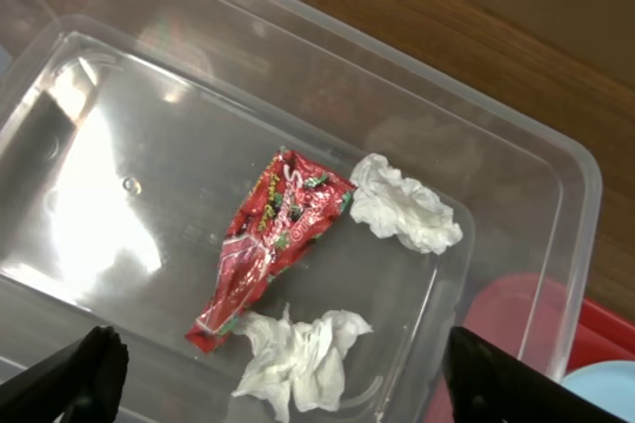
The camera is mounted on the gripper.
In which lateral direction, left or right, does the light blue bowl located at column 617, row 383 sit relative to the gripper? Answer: right
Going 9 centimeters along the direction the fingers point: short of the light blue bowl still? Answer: yes
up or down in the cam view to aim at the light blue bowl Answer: down
